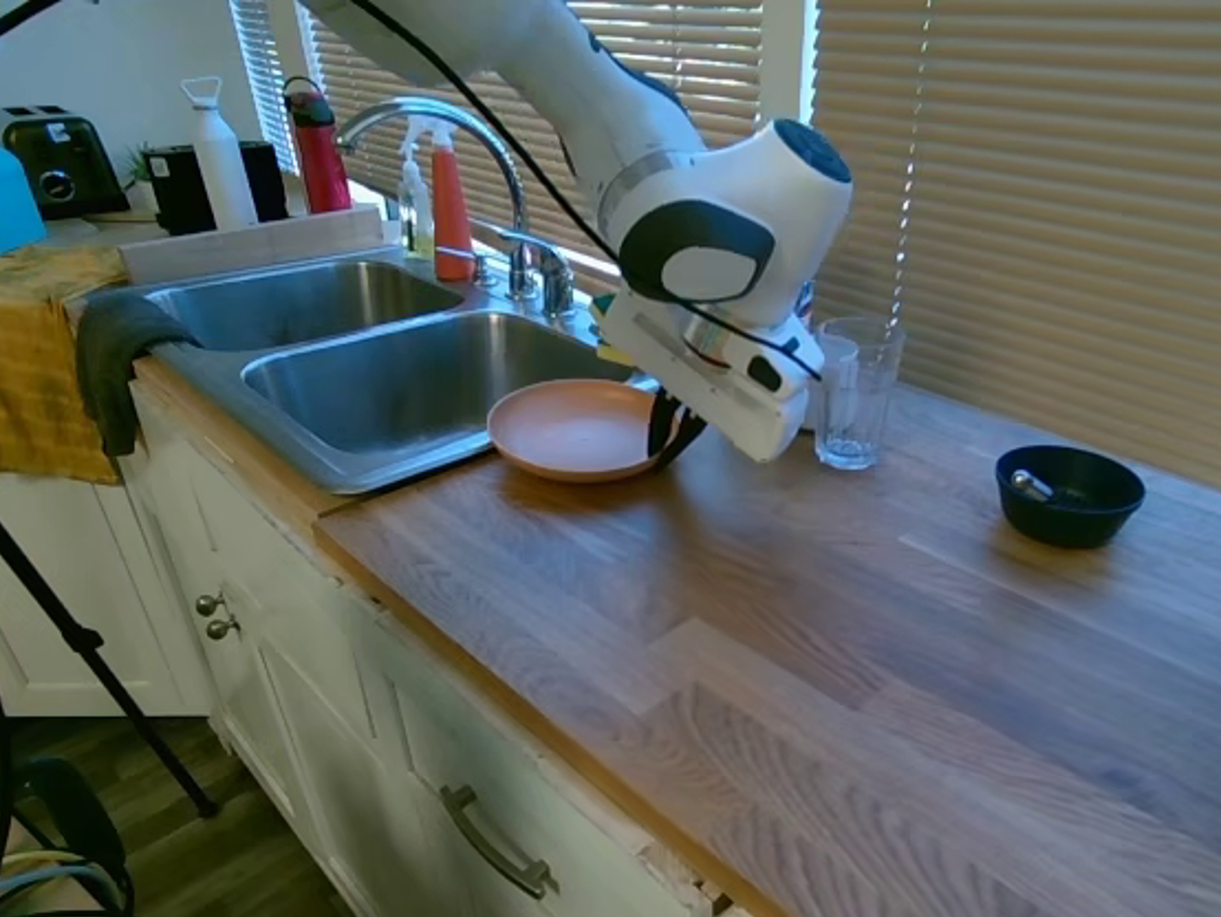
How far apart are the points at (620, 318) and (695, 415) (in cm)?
10.7
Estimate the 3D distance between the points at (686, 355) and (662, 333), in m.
0.03
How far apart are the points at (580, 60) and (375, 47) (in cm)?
19.0
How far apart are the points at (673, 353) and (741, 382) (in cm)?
7.6
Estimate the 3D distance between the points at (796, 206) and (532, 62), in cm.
19.2
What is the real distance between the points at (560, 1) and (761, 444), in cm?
35.4
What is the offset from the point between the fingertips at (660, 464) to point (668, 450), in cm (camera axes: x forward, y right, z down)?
-3.2, 1.0, -1.0
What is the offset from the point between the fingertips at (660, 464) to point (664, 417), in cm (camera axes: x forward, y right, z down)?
-5.0, 0.6, -3.9
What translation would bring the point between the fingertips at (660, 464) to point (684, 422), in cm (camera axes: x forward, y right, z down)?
-6.1, 2.5, -3.3
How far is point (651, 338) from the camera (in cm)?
75.2
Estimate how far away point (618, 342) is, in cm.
77.5
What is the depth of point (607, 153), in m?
0.60
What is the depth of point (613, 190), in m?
0.58
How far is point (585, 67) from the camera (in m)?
0.57
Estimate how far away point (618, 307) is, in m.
0.75
